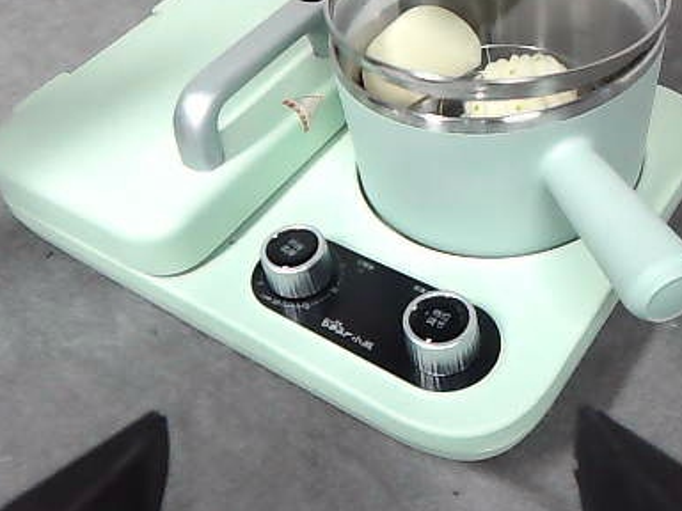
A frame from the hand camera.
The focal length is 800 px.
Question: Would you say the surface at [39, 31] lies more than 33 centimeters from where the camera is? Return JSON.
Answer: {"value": true}

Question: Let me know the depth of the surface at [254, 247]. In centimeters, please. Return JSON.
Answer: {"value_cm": 42}

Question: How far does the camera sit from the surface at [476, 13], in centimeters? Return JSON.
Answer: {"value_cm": 37}

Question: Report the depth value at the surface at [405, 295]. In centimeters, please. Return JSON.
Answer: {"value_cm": 38}

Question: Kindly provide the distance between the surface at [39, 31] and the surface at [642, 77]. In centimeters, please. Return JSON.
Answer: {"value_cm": 56}

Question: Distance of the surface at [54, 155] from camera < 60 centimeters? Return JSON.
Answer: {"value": true}

